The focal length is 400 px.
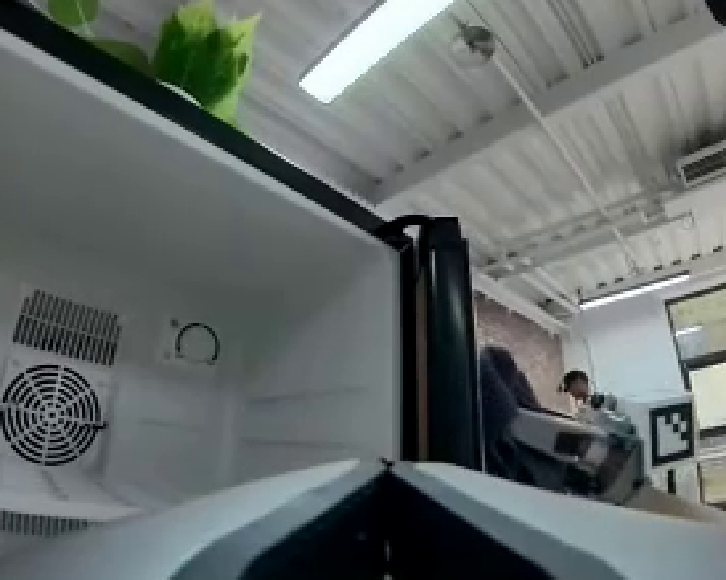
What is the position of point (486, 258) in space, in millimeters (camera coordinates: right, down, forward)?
(1175, -300, 3702)

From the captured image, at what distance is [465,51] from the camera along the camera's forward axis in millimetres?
1492

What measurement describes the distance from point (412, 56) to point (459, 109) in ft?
1.635

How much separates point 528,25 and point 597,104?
607 mm

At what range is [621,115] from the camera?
6.943 ft

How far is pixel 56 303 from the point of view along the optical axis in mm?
294

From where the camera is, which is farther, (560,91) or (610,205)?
(610,205)

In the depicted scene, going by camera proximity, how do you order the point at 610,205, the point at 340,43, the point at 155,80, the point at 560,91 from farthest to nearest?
1. the point at 610,205
2. the point at 560,91
3. the point at 340,43
4. the point at 155,80

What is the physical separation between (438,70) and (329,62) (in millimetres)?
784

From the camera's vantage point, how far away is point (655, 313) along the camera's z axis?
3.697 metres

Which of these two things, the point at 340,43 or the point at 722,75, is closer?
the point at 340,43

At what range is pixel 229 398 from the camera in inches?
15.18

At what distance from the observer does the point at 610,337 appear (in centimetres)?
399.0

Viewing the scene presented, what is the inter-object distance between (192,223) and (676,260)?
15.802 feet

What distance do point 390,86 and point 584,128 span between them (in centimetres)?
128.6

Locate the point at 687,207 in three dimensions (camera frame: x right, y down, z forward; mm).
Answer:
(2421, -591, 2442)

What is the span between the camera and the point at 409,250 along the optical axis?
32.0cm

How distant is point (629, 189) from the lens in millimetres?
2783

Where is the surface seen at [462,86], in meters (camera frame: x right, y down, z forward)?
(0.568, -1.177, 2.101)

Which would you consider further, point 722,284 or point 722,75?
point 722,284

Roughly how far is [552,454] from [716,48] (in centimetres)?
241.7

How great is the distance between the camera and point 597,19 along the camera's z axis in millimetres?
1596

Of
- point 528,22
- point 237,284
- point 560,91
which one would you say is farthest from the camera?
point 560,91
